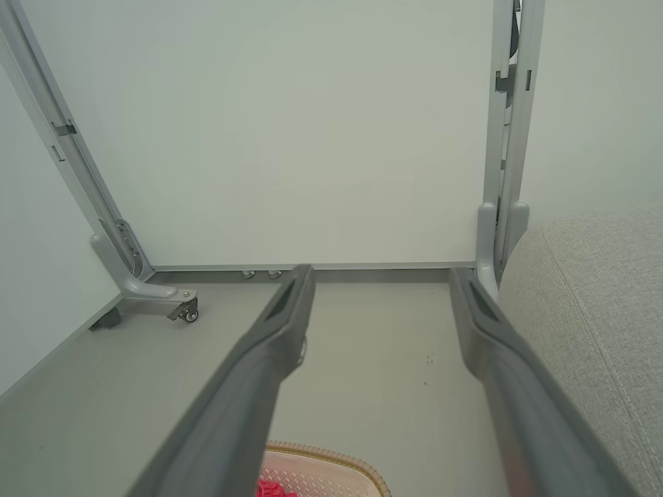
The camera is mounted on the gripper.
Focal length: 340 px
Q: From where this photo was taken, how far away is the spot at (107,363)?
A: around 865mm
Q: What's the camera's distance to the spot at (157,328)?
A: around 946mm
Q: Along the viewing direction, how far away is the spot at (449,50)?
A: around 602mm
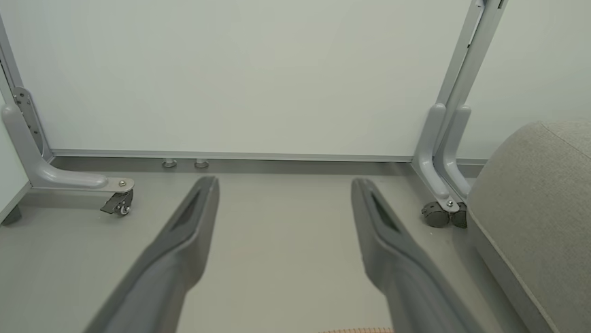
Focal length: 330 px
Q: From where this photo was taken, how far away is the spot at (90,168)?
A: around 845mm
Q: What's the camera's distance to the spot at (443,214)?
A: around 806mm
Q: Along the viewing direction, how far away is the spot at (457,80)?
A: around 828mm
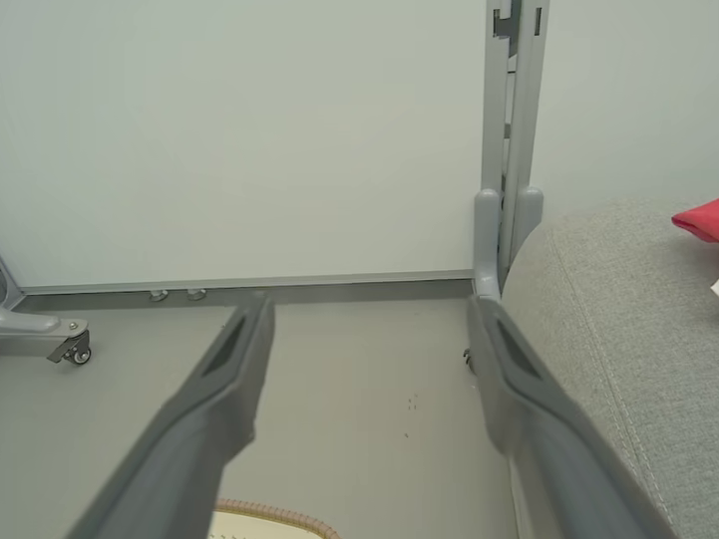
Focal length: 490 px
Q: From where this photo was taken, how far away is the spot at (351,452)?
A: around 693mm
Q: What's the camera's distance to the spot at (238,215)?
A: around 876mm
Q: Along the viewing direction, how far away is the spot at (628,238)?
A: around 444mm
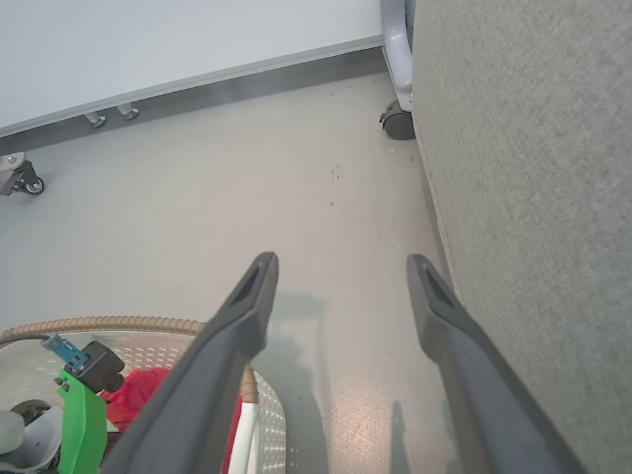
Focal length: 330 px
Q: From where this photo was taken, how far away is the spot at (492,82)?
A: around 155mm
Q: What's the camera's distance to the spot at (508,279)?
A: around 151mm
Q: Along the viewing direction, how far away is the spot at (217,70)?
A: around 620mm
